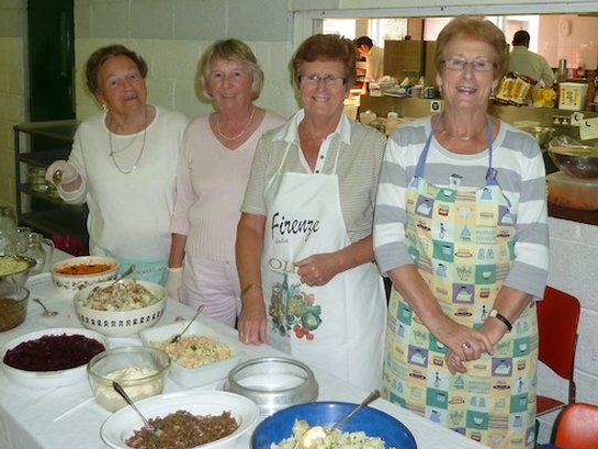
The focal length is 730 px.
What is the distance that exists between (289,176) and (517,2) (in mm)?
1082

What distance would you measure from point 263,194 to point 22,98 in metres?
4.25

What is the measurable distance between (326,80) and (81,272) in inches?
40.7

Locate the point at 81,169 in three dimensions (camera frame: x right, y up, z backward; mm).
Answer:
(-848, 214, -2827)

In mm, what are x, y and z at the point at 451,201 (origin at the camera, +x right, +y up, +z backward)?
(396, 60, -1905)

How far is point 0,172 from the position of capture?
6.26 meters

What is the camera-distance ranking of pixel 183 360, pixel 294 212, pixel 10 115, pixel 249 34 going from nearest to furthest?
pixel 183 360, pixel 294 212, pixel 249 34, pixel 10 115

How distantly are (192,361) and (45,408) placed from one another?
35 centimetres

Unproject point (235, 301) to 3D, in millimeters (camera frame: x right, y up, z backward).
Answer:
(-231, -279, -2646)

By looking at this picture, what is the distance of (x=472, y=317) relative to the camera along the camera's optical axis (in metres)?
1.95

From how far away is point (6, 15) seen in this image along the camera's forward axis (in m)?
5.87

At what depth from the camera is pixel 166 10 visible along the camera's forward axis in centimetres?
403

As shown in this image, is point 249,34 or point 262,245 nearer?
point 262,245

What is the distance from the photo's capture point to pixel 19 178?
16.6 feet

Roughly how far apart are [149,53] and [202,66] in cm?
179

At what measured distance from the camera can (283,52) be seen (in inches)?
134

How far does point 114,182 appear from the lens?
2.69 meters

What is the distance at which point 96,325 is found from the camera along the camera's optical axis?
2017mm

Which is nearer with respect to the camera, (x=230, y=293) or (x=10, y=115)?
(x=230, y=293)

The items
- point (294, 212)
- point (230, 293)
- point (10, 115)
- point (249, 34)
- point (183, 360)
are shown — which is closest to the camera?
point (183, 360)

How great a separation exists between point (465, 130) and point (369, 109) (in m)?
3.94

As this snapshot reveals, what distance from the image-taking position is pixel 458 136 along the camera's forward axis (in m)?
1.95

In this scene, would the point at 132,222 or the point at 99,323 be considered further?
the point at 132,222
